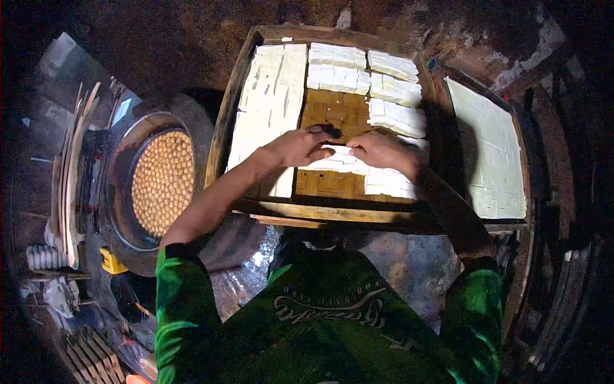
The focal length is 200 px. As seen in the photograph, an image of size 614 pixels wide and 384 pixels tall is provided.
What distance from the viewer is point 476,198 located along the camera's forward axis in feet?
1.55

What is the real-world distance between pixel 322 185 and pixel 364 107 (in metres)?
0.25

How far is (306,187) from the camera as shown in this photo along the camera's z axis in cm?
46.3

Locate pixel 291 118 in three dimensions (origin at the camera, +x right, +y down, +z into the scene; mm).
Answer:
(-42, -190, 466)

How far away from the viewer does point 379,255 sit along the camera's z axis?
140.2 cm

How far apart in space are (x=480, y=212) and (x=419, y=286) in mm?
1272

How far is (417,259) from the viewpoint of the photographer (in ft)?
4.73

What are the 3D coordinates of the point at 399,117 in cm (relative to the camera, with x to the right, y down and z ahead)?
(24.7, -20.8, 46.3)

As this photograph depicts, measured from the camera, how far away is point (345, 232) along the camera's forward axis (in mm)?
1350

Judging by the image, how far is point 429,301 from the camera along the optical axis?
1.41 metres

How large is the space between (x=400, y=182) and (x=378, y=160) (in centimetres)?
13.0

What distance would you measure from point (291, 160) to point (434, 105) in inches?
19.23

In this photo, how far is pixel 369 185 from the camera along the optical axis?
449mm

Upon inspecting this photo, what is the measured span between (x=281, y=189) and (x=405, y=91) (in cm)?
45.9

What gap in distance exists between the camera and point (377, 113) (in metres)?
0.46

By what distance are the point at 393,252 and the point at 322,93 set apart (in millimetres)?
1360

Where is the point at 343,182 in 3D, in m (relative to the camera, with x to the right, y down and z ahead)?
(0.084, -0.029, 0.467)

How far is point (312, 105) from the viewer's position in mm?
492
